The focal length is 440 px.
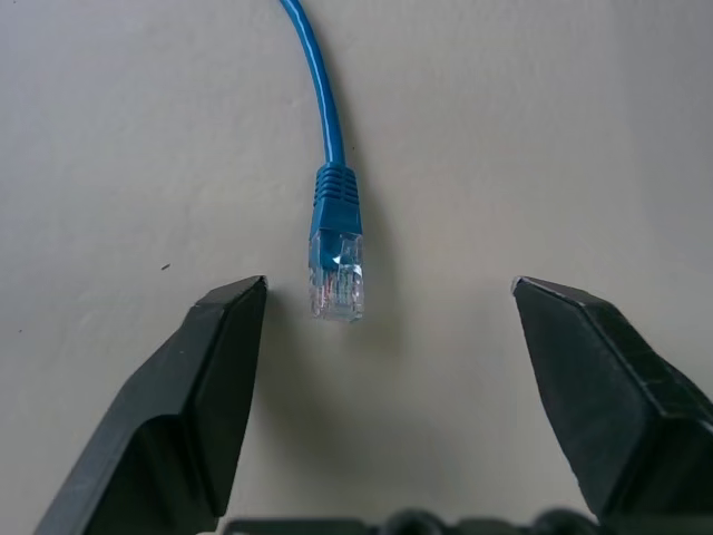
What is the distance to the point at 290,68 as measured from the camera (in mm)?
118

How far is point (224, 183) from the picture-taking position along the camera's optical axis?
10.7 centimetres

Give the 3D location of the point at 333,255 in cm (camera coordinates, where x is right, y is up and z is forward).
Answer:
(-0.5, 0.3, 9.6)

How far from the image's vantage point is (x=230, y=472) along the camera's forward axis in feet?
0.246

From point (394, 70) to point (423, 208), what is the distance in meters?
0.042

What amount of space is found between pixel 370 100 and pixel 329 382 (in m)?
0.076

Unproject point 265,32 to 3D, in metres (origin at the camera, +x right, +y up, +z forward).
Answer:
(-0.025, 0.065, 0.119)

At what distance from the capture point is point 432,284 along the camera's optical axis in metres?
0.113

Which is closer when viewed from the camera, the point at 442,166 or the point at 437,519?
the point at 437,519

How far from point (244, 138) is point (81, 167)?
0.127 ft

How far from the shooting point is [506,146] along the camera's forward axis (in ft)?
0.423

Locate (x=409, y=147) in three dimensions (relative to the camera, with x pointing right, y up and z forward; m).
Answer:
(0.015, 0.034, 0.121)

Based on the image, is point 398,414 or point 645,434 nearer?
point 645,434

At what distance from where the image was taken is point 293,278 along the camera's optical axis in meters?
0.106

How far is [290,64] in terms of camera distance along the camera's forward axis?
0.388 feet

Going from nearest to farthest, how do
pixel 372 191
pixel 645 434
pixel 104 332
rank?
pixel 645 434, pixel 104 332, pixel 372 191

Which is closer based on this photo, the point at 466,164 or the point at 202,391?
the point at 202,391

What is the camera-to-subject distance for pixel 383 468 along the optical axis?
0.321ft

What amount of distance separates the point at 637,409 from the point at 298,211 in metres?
0.080

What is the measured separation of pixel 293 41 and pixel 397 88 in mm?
31

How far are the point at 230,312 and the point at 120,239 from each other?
42 mm

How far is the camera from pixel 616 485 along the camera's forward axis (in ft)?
0.219

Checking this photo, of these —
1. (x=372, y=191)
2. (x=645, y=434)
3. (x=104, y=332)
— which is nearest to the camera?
(x=645, y=434)
